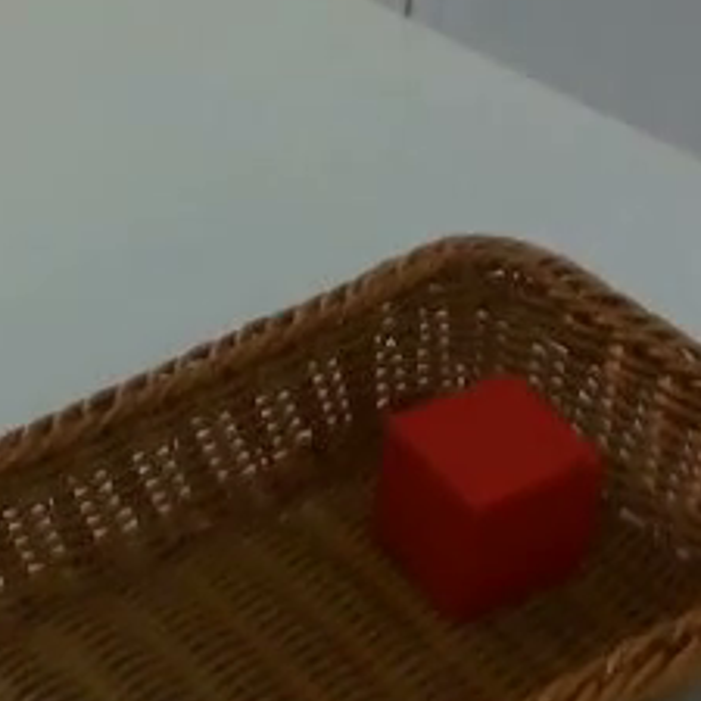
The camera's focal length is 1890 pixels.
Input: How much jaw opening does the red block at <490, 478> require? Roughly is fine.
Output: 8 cm
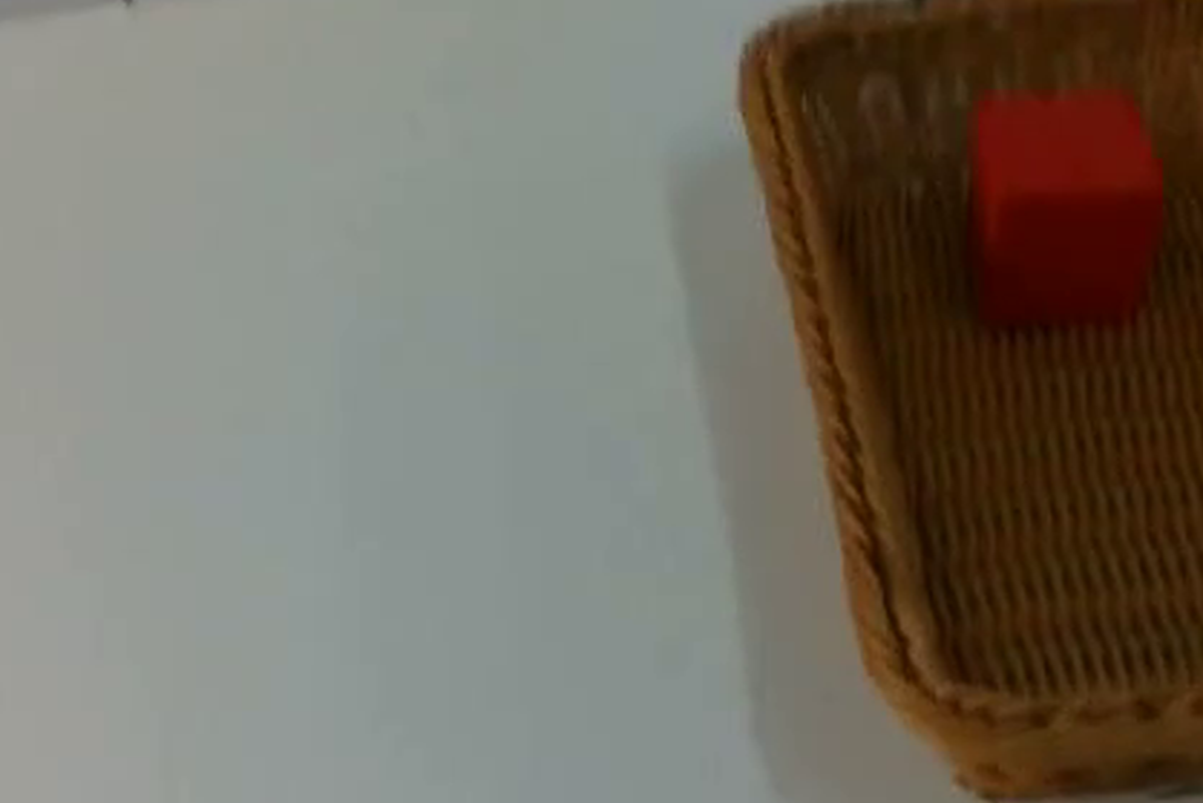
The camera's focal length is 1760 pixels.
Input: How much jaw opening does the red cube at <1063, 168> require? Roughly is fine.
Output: 5 cm
